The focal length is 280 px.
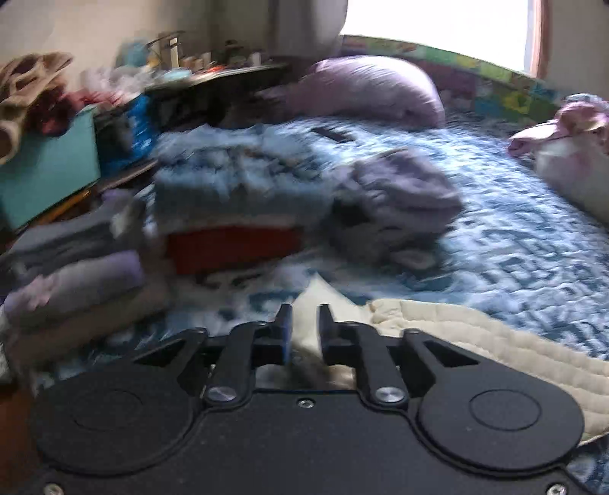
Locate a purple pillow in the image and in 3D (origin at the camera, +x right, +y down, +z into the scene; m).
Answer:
(373, 87), at (0.267, -0.632, 0.986)

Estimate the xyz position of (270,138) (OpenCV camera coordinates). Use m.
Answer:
(-0.055, -0.164, 0.409)

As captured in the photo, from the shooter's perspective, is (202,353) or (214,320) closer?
(202,353)

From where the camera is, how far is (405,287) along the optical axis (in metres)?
0.350

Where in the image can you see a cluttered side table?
(198, 72)

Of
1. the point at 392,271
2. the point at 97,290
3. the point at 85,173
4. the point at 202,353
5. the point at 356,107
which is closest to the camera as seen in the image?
the point at 202,353

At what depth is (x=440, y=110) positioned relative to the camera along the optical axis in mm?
1008

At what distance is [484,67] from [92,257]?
5.885ft

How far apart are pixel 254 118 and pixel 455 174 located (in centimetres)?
116.7

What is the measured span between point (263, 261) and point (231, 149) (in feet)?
0.517

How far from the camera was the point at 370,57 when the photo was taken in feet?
3.813

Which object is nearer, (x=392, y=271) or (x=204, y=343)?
(x=204, y=343)

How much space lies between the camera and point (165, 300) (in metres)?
0.297

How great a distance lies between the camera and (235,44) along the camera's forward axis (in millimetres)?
1559

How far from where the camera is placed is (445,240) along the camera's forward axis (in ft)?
1.424

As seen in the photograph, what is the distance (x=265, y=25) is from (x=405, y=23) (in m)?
0.856

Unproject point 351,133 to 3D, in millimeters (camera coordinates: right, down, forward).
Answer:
(151, -380, 902)

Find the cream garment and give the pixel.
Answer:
[318, 295]

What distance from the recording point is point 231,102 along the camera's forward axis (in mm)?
1565

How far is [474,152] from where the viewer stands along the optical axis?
87.7 cm
